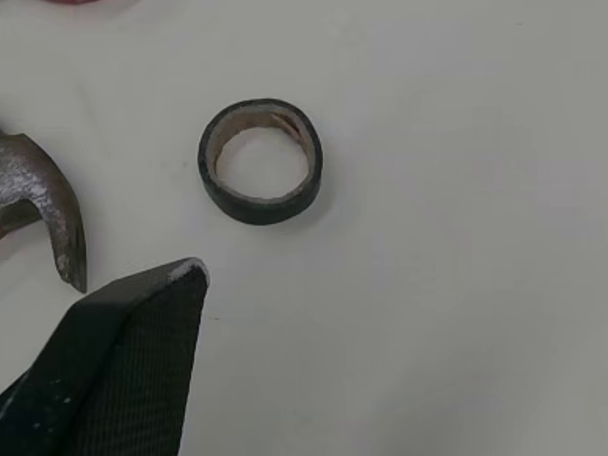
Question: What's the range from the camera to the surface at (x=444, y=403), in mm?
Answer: 173 millimeters

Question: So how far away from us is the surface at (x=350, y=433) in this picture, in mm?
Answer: 171 millimeters

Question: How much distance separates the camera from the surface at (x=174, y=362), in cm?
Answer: 8.9 centimeters

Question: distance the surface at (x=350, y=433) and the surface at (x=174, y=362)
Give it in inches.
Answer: 3.8 inches

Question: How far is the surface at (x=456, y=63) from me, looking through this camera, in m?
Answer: 0.230 meters

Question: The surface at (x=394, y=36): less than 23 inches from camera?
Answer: Yes

